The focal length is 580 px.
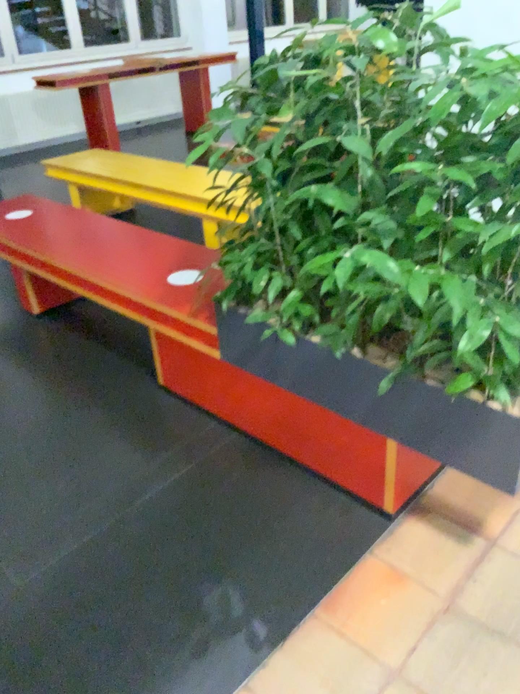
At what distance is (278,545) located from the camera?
1.68 meters

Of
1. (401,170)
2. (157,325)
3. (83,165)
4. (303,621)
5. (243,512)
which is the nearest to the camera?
(401,170)

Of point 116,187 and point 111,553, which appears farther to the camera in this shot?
point 116,187

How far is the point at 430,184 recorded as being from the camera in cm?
125

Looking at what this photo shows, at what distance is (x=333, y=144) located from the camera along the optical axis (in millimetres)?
1462

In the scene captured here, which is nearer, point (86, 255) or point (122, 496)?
point (122, 496)

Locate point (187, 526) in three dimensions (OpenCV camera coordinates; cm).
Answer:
(-22, 56, 176)

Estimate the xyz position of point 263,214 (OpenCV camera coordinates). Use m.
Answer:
(0.01, -0.35, 1.63)

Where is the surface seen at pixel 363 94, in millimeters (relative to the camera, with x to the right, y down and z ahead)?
(246, -577, 1378)

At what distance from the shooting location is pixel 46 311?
3148 mm

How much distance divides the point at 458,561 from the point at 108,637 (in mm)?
936

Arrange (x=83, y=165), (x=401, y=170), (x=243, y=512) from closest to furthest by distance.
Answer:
(x=401, y=170)
(x=243, y=512)
(x=83, y=165)

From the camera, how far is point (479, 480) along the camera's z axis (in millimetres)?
1400

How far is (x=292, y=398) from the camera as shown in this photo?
70.7 inches

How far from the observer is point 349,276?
1188 millimetres

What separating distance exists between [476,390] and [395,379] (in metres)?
0.21

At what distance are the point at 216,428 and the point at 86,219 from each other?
5.04 feet

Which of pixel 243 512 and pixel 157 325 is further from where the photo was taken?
pixel 157 325

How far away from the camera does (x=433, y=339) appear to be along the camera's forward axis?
1336 millimetres

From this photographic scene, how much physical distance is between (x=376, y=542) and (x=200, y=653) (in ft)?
1.88

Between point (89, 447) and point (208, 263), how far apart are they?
84 cm

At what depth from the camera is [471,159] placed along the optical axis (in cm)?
117

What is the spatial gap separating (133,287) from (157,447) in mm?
635
